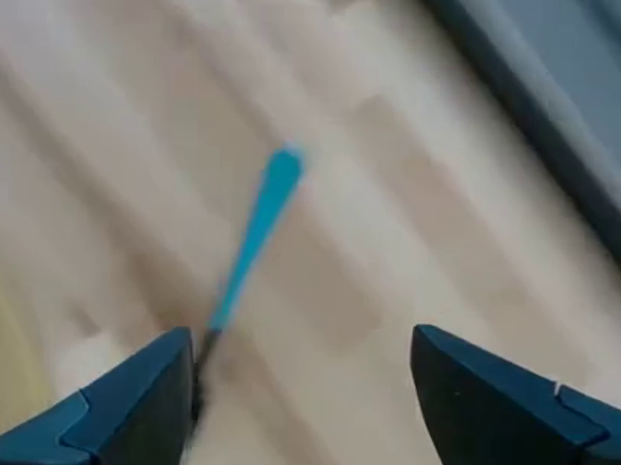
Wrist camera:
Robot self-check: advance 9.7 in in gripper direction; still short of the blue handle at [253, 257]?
no

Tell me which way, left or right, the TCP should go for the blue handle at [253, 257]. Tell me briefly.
That's left.

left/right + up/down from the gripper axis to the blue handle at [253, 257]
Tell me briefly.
Shift 0.8 in to the left and 1.5 in down.

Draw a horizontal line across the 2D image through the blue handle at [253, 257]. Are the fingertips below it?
Yes.

